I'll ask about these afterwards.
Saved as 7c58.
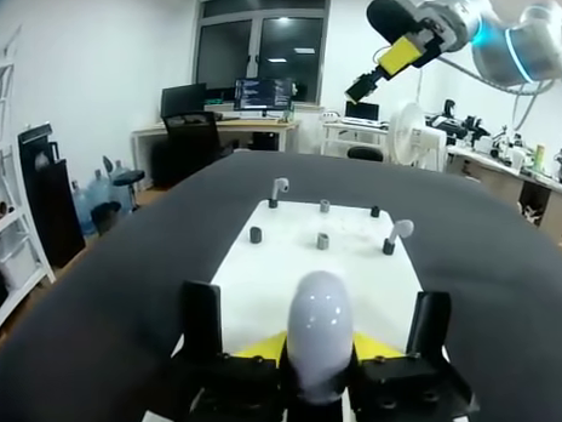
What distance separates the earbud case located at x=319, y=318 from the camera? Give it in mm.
~78 mm

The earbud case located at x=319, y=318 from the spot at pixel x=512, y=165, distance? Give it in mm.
~1781 mm

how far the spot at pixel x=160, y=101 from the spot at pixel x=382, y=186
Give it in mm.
~2988 mm

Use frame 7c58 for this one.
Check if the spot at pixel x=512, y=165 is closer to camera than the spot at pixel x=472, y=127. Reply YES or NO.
YES

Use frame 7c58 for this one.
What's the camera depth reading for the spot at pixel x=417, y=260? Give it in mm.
~211 mm

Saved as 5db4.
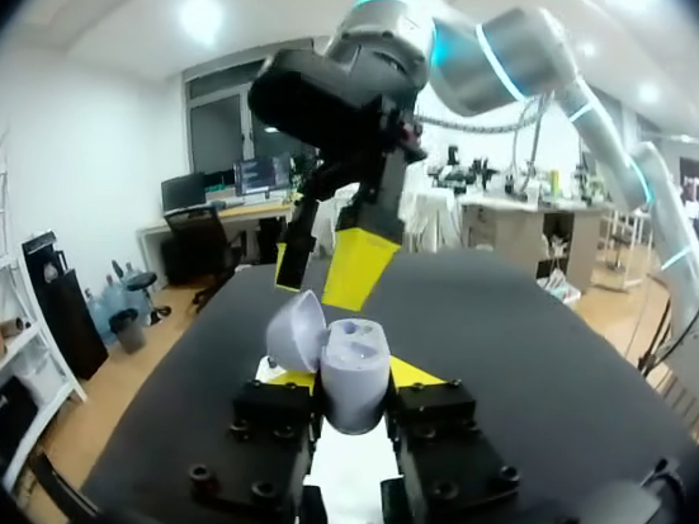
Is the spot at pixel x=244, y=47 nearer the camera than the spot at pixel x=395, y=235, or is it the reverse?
The spot at pixel x=395, y=235

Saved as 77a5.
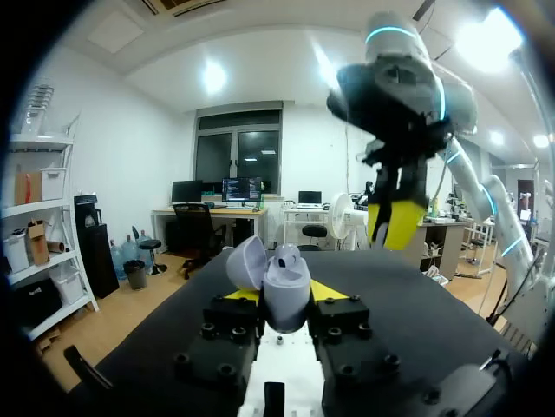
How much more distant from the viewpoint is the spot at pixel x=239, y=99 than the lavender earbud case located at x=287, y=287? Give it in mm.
~2472 mm

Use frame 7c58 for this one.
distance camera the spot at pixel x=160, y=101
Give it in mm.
~2585 mm

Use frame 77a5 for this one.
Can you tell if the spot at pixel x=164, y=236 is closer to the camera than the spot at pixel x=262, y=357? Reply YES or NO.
NO

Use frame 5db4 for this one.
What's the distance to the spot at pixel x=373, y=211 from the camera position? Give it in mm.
~117 mm

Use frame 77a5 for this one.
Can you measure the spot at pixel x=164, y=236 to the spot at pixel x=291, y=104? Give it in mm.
~3022 mm

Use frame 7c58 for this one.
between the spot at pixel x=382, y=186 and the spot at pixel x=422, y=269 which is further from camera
The spot at pixel x=382, y=186

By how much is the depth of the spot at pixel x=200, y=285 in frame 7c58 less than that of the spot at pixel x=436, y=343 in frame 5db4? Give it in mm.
222 mm

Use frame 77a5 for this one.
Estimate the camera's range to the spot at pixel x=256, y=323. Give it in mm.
~69 mm

